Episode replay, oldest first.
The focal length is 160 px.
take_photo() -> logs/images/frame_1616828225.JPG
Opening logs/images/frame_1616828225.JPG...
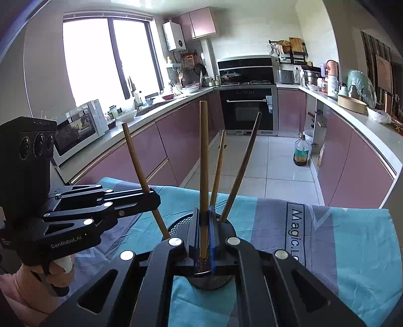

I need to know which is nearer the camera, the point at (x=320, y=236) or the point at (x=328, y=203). Checking the point at (x=320, y=236) against the point at (x=328, y=203), the one with less depth is the point at (x=320, y=236).
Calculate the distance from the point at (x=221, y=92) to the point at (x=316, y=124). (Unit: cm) The distance separating the point at (x=221, y=92) and the point at (x=316, y=124) is roughly 132.8 cm.
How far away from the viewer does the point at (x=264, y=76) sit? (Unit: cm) The depth of the point at (x=264, y=76) is 183.4 cm.
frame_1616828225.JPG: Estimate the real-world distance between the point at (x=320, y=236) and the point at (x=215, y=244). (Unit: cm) The point at (x=320, y=236) and the point at (x=215, y=244) sit about 24.2 cm from each other.
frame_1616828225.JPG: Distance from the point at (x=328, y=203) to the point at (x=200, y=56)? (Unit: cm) The point at (x=200, y=56) and the point at (x=328, y=203) sit about 269.4 cm from each other.
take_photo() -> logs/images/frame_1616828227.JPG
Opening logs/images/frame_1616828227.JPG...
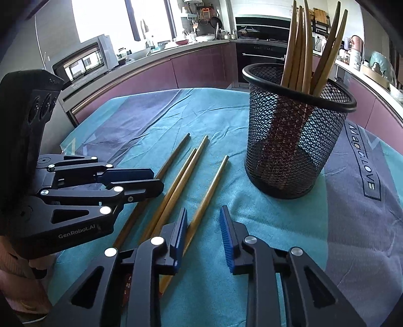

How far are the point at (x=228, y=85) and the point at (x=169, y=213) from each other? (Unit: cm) In the real scene, the point at (x=228, y=85) and the point at (x=169, y=213) are separated by 222.9 cm, point to point.
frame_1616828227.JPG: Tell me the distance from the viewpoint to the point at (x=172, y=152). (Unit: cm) Seen from the camera, the point at (x=172, y=152) lies at a depth of 17.4 cm.
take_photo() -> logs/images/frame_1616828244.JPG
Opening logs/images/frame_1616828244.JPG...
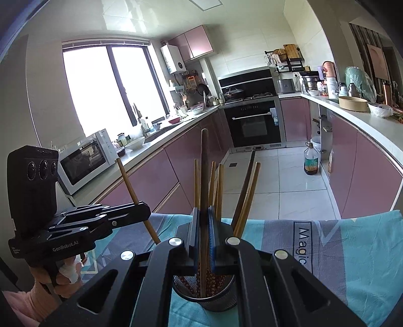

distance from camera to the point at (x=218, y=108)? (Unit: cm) Along the camera's viewing axis, the point at (x=218, y=108) is 205.8 cm out.
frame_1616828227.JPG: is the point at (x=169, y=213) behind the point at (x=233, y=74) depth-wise No
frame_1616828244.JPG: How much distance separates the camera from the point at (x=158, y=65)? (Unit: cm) The range from the camera to the point at (x=158, y=65) is 179.5 cm.
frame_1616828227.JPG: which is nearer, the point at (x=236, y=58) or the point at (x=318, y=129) Of the point at (x=236, y=58) and the point at (x=318, y=129), the one in front from the camera's view is the point at (x=318, y=129).
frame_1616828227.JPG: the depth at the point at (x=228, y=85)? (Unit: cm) Looking through the camera, the point at (x=228, y=85) is about 190.3 cm away.
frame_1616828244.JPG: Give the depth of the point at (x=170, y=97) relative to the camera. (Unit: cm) In camera coordinates, the point at (x=170, y=97) has a depth of 203.1 cm.
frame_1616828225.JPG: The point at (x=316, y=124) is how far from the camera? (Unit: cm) The camera sees the point at (x=316, y=124) at a depth of 112.4 cm.
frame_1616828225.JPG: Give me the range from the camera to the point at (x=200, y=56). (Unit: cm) The point at (x=200, y=56) lies at roughly 206.9 cm from the camera.
